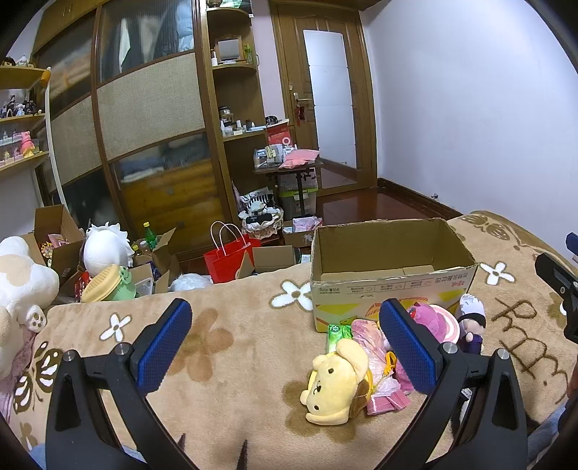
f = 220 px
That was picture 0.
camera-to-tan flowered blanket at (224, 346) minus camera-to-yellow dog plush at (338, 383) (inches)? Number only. 4.8
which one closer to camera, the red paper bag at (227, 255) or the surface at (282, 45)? red paper bag at (227, 255)
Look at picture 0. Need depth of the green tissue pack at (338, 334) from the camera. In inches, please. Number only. 11.1
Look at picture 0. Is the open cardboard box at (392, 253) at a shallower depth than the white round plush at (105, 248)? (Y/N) Y
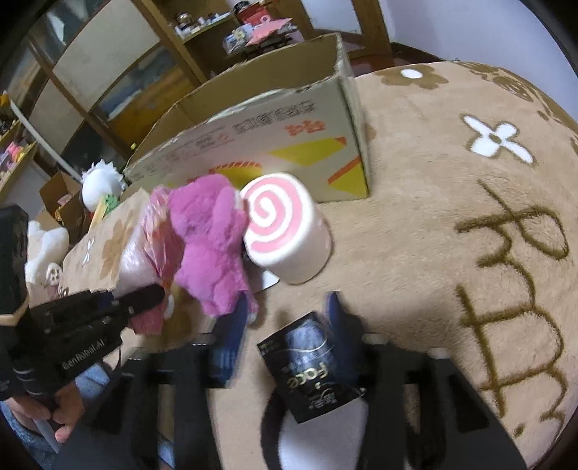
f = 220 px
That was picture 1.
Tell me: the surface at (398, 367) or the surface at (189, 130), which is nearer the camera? surface at (398, 367)
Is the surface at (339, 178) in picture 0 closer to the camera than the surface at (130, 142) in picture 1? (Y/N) N
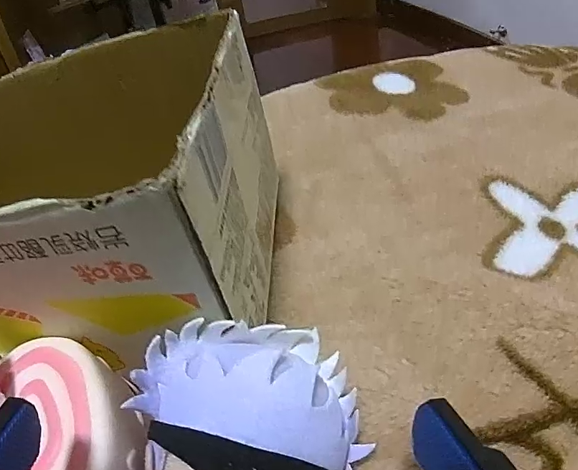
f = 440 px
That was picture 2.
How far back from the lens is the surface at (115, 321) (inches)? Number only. 5.7
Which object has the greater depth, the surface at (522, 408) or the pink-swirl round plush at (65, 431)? surface at (522, 408)
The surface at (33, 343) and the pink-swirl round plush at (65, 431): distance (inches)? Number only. 1.8
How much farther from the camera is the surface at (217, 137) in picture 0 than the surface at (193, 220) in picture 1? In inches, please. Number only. 36.9
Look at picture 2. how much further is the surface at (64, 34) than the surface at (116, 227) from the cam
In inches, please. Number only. 41.5
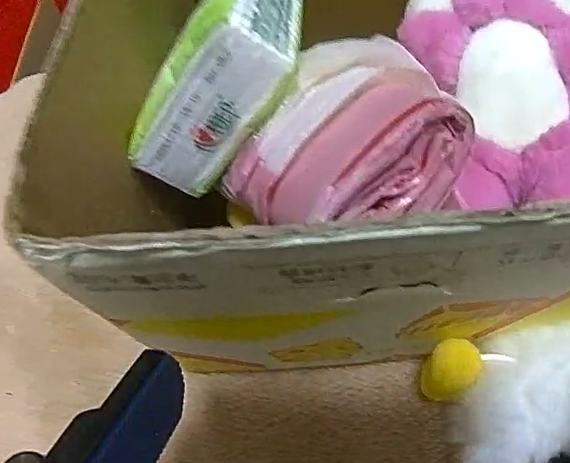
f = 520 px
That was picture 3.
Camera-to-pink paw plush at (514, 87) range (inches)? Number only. 5.0
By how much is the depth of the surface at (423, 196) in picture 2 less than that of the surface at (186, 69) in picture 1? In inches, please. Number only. 22.6
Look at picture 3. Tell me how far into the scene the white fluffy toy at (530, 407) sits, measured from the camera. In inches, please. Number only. 4.8
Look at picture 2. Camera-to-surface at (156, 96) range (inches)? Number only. 9.1
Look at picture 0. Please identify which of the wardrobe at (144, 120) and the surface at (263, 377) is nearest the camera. surface at (263, 377)
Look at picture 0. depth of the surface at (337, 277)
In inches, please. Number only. 16.3
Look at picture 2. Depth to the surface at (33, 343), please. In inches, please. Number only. 5.9
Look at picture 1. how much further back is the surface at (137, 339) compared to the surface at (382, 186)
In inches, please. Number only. 1.6
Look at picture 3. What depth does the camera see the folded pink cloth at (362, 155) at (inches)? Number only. 3.8
